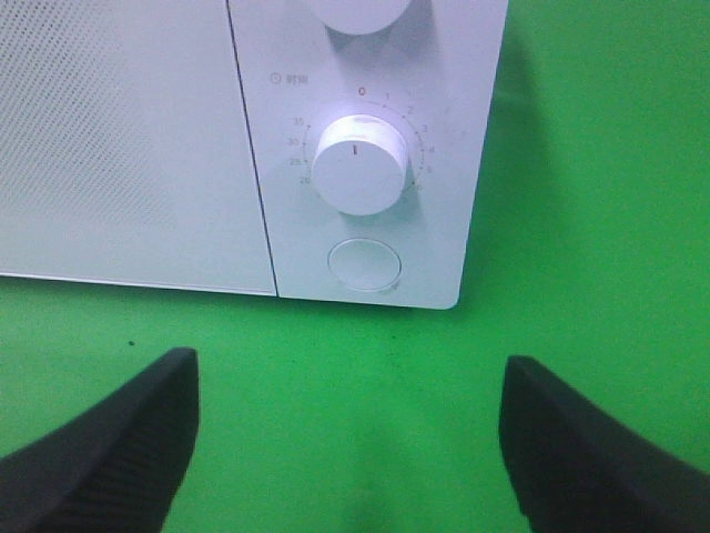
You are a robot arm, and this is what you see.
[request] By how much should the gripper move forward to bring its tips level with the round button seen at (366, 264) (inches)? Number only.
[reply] 5.6
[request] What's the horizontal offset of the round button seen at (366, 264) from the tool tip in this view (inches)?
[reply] 0.3 to the right
